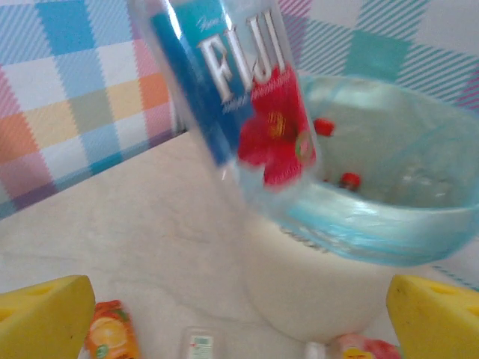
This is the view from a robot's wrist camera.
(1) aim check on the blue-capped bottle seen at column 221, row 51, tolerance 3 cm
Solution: No
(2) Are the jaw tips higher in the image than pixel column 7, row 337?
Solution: Yes.
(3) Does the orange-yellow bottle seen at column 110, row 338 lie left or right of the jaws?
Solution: For the orange-yellow bottle seen at column 110, row 338, it's left.
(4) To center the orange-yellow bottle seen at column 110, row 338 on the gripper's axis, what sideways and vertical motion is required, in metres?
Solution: Go 0.156 m to the left and 0.258 m down.
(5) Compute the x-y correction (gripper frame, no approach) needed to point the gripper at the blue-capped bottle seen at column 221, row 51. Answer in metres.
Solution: To line the gripper up with the blue-capped bottle seen at column 221, row 51 in its own frame, it should move 0.007 m to the left and 0.067 m up.
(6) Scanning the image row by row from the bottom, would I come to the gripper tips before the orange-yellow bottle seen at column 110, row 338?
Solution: No.
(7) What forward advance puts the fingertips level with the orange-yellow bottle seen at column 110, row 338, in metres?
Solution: Looks like 0.165 m.
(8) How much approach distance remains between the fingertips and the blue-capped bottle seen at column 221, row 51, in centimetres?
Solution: The blue-capped bottle seen at column 221, row 51: 5.5 cm.
